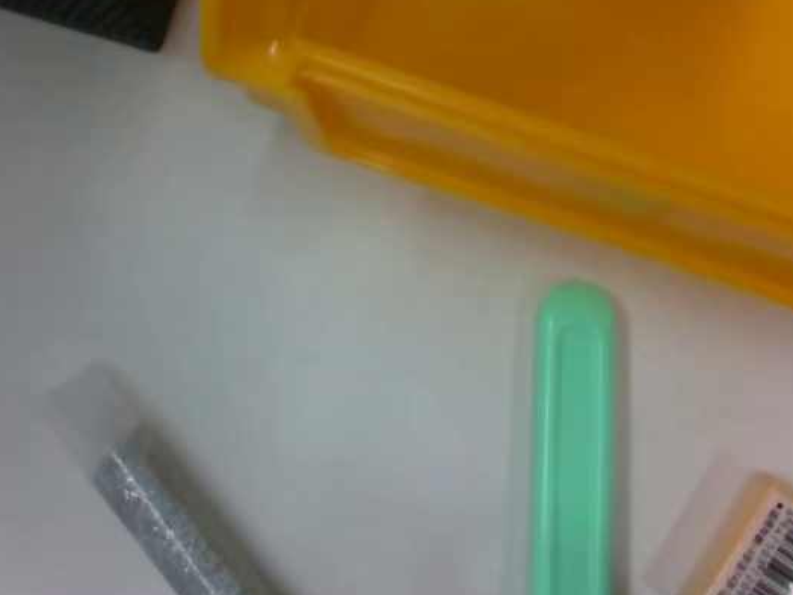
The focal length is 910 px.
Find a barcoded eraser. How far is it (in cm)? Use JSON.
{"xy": [757, 559], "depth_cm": 18.5}
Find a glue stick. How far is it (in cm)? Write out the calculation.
Location: (174, 530)
Opposite edges: (130, 533), (199, 481)
Apparent size = √((199 − 130)² + (533 − 481)²) = 86 px
True size ≈ 1.7 cm
Distance from the camera = focal length × true size ÷ apparent size = 910 × 1.7 ÷ 86 = 18.0 cm
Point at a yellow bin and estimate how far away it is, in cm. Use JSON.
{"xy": [484, 142], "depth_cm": 14.6}
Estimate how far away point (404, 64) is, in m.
0.20
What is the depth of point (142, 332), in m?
0.20
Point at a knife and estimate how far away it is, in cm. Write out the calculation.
Location: (576, 444)
Opposite edges: (535, 445), (613, 447)
Apparent size = √((613 − 535)² + (447 − 445)²) = 78 px
True size ≈ 1.6 cm
Distance from the camera = focal length × true size ÷ apparent size = 910 × 1.6 ÷ 78 = 18.7 cm
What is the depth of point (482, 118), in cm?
14.0
